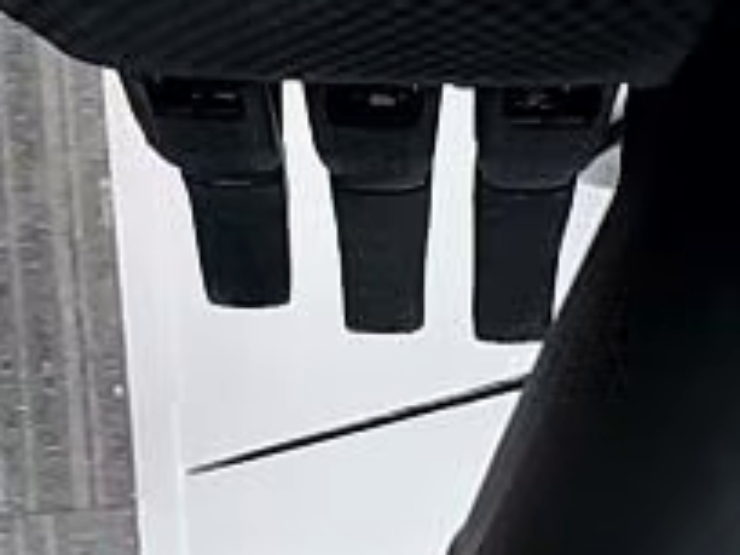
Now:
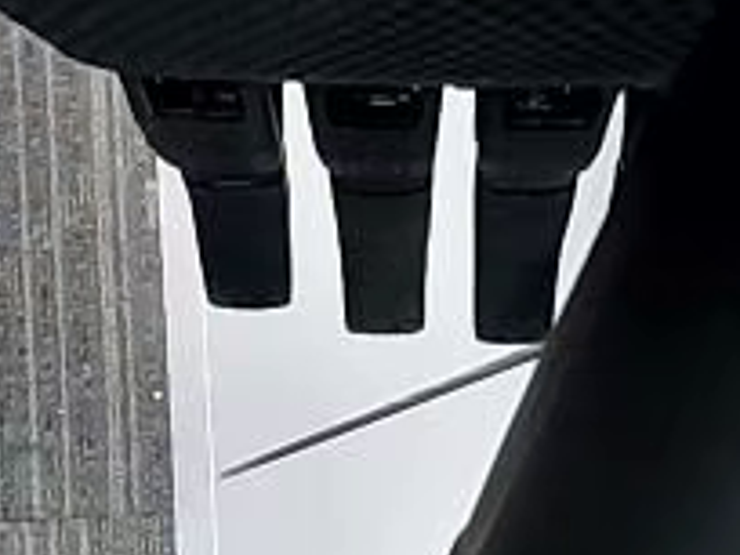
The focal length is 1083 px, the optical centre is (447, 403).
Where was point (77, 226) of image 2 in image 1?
[32, 224]
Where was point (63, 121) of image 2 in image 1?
[16, 119]
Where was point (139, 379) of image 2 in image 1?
[100, 375]
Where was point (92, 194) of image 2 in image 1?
[46, 192]
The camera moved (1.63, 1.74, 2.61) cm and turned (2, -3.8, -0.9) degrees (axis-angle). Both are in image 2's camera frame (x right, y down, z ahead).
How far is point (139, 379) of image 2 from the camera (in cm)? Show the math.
Match in image 1: (100, 375)
Lens distortion: small
With the camera's turn undone = (100, 375) rotated by (-2, 3.8, 0.9) degrees = (178, 408)
Parallax in x = 178 − 139 = 39 px
Pixels from centre = 178 − 447 = -269 px
Depth = (focal length × move right − pixels from centre × move ahead) / parallax = (1083 × 1.63 − (-269) × 2.61) / 39 = (1765.29 − (-702.09)) / 39 = 2467.38 / 39 = 63.3 cm
